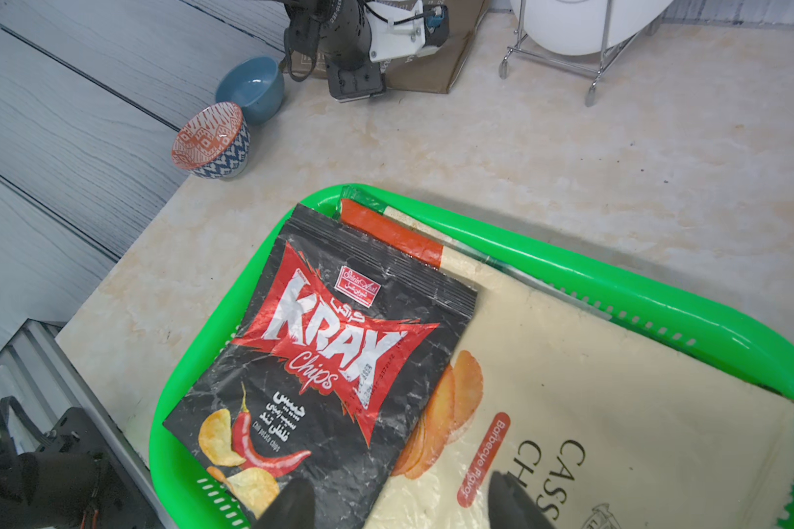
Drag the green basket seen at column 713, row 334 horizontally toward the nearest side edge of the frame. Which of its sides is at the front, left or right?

right

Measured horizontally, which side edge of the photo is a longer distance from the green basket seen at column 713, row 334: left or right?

left

